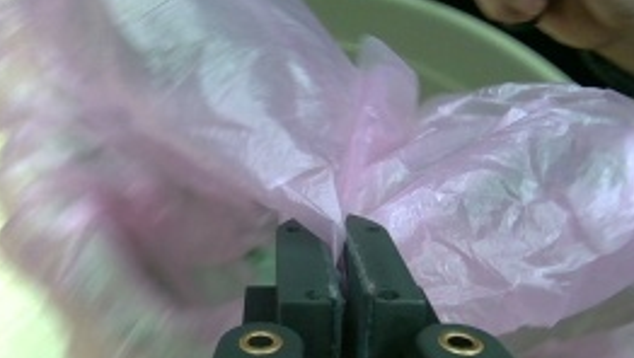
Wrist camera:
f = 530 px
Roughly how far is the point at x=552, y=185 from the point at x=327, y=289 in the actual scene in centimetres? Leave out the unit.

9.8

Which lies at a shorter distance from the camera: the point at x=552, y=185 or the point at x=267, y=330?

point at x=267, y=330

How far is the point at x=523, y=291 from where the picture was taken in centimetres? Leave out the unit.

13.2

Distance between the point at x=400, y=131 and the point at x=180, y=39 please
Answer in centimetres. Leave out the unit.

6.9

